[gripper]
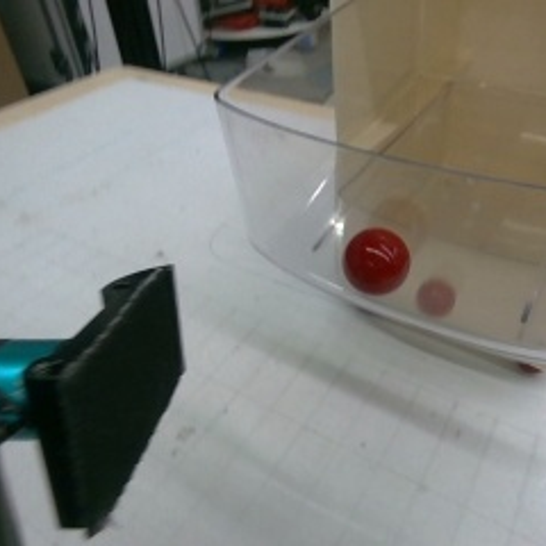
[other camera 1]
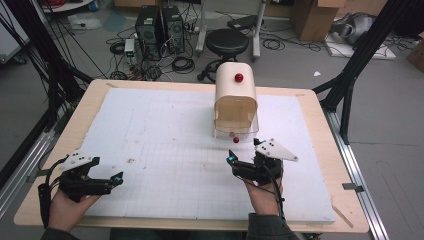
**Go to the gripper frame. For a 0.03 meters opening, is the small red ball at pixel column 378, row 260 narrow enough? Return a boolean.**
True

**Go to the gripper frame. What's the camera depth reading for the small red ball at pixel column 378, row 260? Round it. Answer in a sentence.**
The small red ball at pixel column 378, row 260 is at a depth of 0.12 meters.

